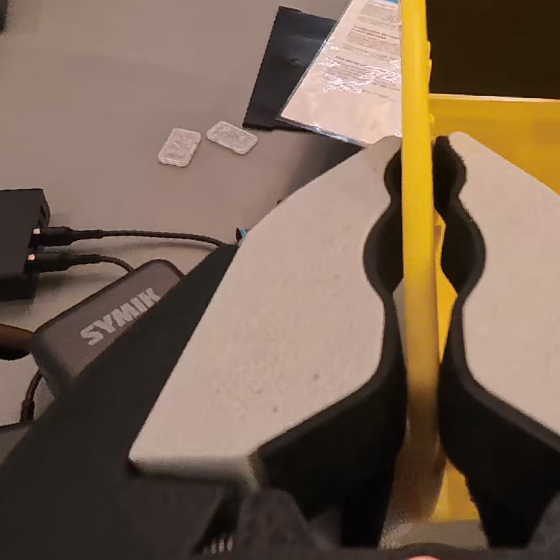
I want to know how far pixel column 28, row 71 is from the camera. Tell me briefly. I'd say 20.8 inches.
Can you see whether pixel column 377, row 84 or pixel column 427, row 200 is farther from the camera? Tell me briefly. I'd go with pixel column 377, row 84.
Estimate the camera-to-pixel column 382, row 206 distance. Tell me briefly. 3.9 inches, roughly.
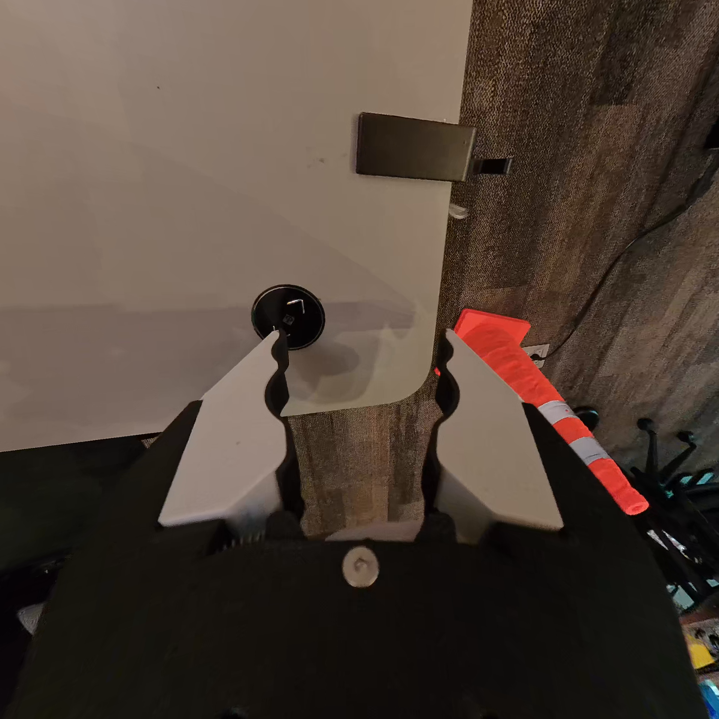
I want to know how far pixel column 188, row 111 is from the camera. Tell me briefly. I'd say 4.8 inches.
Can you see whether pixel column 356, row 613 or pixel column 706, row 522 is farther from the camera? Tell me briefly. I'd go with pixel column 706, row 522.
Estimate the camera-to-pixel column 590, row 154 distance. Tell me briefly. 35.0 inches, roughly.
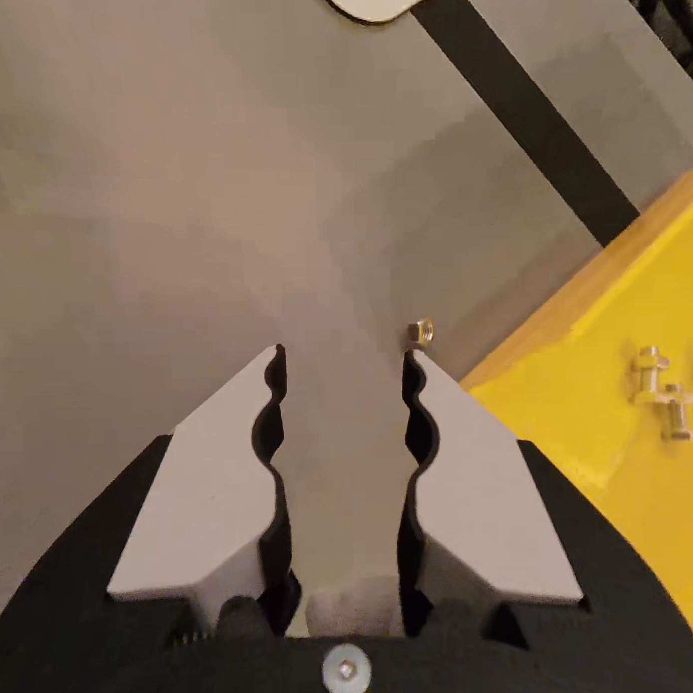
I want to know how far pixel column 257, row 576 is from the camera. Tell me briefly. I'd say 2.6 inches.
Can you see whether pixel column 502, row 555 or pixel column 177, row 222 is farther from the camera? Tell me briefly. I'd go with pixel column 177, row 222.
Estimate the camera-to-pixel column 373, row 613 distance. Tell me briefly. 7.2 inches, roughly.
